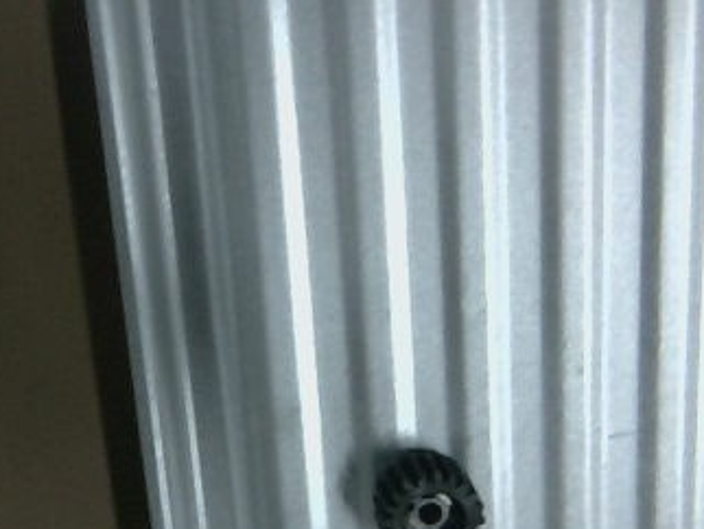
Estimate how far from the lens point column 75, row 125 is. Use centimetres. A rough figure will do. Spell it out. Nineteen centimetres
Estimate how far from the lens point column 558, row 361 is. Use centimetres. A rough figure will do. Spell it out. Twenty-two centimetres
Estimate how far from the lens point column 661, row 208 is. Use centimetres. A rough figure will do. Spell it out. Twenty-one centimetres
Estimate how far from the lens point column 147, row 180 is. Use centimetres. A rough figure will do. Spell it out. Twenty centimetres
Estimate how far from the lens point column 639, row 241 is. Use centimetres. A rough figure will do. Spell it out. Twenty-one centimetres
